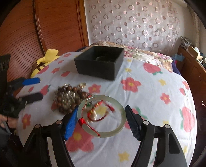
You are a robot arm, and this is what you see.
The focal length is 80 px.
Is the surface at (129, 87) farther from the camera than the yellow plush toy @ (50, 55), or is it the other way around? The yellow plush toy @ (50, 55)
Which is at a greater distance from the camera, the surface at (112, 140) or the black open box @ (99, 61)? The black open box @ (99, 61)
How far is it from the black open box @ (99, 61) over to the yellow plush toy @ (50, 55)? 621 mm
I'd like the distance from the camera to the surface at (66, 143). 111 mm
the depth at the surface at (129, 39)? 1634 mm
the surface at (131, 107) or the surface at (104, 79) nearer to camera The surface at (131, 107)
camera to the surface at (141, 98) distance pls 172 mm
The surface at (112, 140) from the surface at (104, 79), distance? 159 mm
